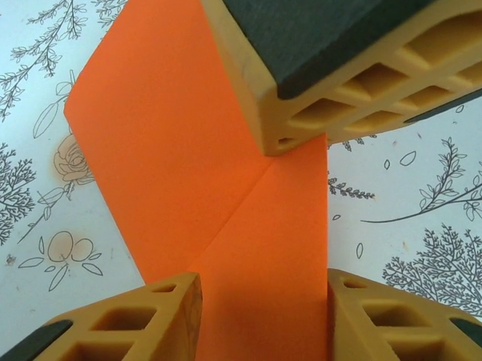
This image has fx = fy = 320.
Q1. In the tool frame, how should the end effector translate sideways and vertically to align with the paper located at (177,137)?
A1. left: 0.03 meters / up: 0.03 meters

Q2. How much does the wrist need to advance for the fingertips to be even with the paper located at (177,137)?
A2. 0.04 meters

